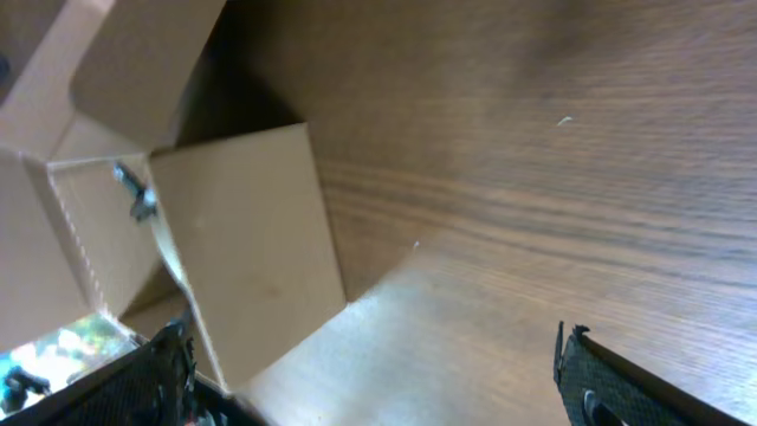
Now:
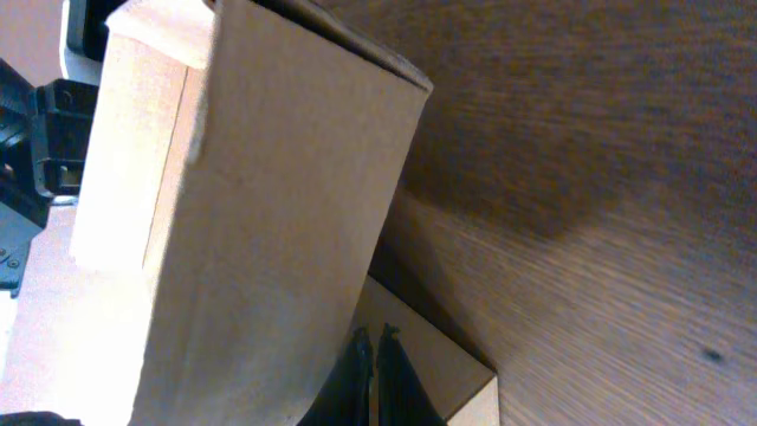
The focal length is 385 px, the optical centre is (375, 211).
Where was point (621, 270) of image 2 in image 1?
[362, 26]
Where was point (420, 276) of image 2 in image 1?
[281, 107]
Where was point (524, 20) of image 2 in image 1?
out of view
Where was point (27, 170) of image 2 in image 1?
out of view
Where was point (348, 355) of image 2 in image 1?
on the gripper
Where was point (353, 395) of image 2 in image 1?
on the gripper
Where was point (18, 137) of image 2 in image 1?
out of view
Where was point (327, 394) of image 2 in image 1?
on the gripper
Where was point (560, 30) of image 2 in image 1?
out of view
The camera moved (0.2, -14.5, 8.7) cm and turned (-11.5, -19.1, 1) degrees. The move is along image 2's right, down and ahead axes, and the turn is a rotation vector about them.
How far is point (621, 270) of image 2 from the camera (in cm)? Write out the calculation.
Same point in image 1: (362, 26)
Lens distortion: small
With the camera's turn undone = (362, 26) rotated by (11.5, 19.1, -1) degrees = (497, -95)
Parallax in y = -95 − 270 = -365 px
Pixels from centre = -95 − 211 = -306 px
Depth = (focal length × move down − pixels from centre × move ahead) / parallax = (385 × (-14.5) − (-306) × 8.7) / (-365) = (-5582.5 − (-2662.2)) / (-365) = -2920.3 / (-365) = 8.0 cm
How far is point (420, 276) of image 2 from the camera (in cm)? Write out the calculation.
Same point in image 1: (281, 107)
Lens distortion: small
With the camera's turn undone = (281, 107) rotated by (11.5, 19.1, -1) degrees = (407, 22)
Parallax in y = 22 − 276 = -254 px
Pixels from centre = 22 − 211 = -189 px
Depth = (focal length × move down − pixels from centre × move ahead) / parallax = (385 × (-14.5) − (-189) × 8.7) / (-254) = (-5582.5 − (-1644.3)) / (-254) = -3938.2 / (-254) = 15.5 cm
